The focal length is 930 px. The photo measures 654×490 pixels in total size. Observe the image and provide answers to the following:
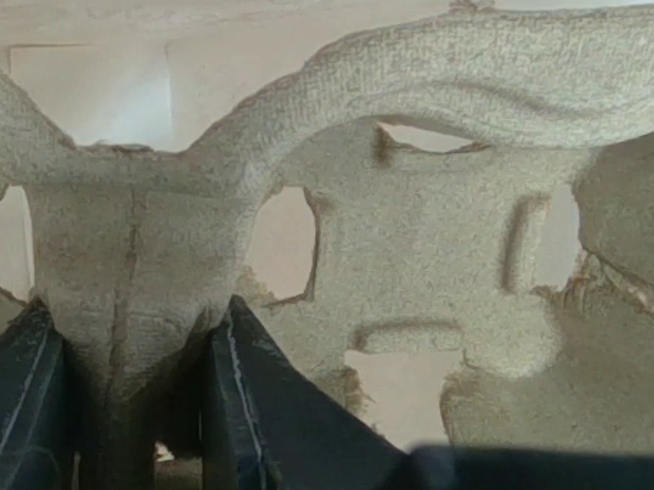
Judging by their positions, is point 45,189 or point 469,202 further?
point 469,202

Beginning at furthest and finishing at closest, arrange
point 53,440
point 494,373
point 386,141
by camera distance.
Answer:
point 494,373, point 386,141, point 53,440

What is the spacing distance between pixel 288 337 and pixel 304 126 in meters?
0.064

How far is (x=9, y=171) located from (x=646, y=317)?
4.19 inches

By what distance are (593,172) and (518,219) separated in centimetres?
1.4

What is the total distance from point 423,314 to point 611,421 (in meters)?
0.035

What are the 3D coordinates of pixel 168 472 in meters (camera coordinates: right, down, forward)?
(-0.022, 0.032, 0.130)

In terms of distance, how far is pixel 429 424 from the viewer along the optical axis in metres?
0.182

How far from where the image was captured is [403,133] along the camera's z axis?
0.155 metres

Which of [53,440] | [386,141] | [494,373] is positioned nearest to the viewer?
[53,440]

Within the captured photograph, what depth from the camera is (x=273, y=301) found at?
16.2 centimetres

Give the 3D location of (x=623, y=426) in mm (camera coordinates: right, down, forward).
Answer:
(48, 30, 168)

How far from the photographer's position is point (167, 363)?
0.387 ft

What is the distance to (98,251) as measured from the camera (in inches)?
4.36

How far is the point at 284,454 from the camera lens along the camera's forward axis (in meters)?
0.083

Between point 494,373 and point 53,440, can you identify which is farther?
point 494,373

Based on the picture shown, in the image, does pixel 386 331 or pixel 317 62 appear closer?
pixel 317 62

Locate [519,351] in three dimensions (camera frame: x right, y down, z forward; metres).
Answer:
(0.034, 0.019, 0.180)

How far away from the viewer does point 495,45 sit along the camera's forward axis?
11.0 cm

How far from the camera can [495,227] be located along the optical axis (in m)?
0.168

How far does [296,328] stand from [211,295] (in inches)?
1.95

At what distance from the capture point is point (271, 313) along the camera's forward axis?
16.1 cm
